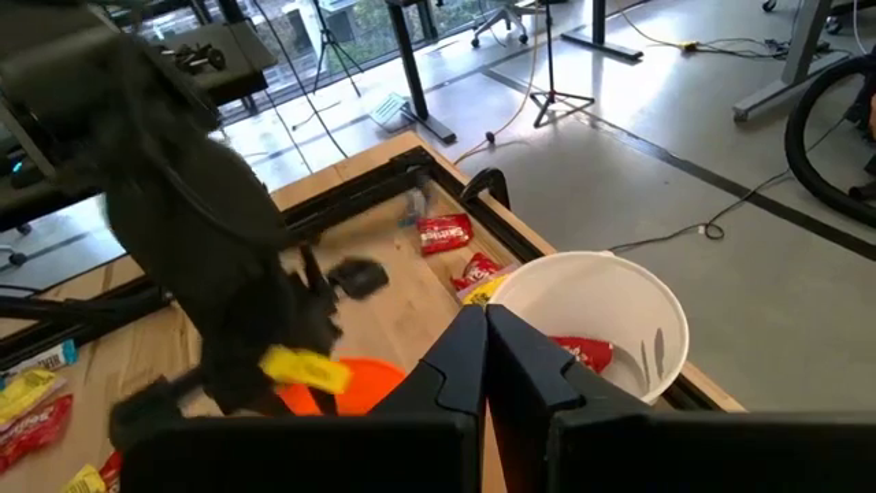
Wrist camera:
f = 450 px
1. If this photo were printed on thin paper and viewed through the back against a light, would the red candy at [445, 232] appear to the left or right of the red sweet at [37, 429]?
Left.
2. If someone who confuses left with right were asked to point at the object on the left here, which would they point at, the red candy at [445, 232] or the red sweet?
The red candy.
